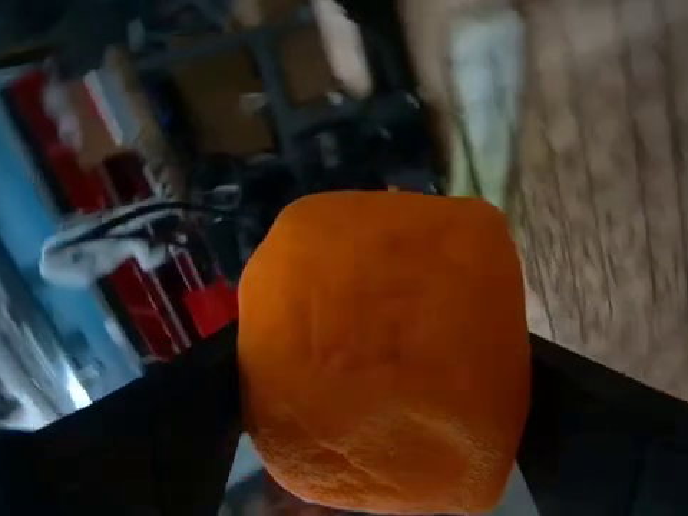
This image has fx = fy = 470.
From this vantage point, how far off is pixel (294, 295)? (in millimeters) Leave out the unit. 96
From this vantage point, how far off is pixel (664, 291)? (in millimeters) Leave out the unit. 373
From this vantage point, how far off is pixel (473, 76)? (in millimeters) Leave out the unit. 411
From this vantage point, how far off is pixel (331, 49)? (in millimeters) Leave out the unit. 668
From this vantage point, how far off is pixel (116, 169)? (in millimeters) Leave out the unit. 3219
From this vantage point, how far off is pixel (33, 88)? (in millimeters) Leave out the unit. 3454
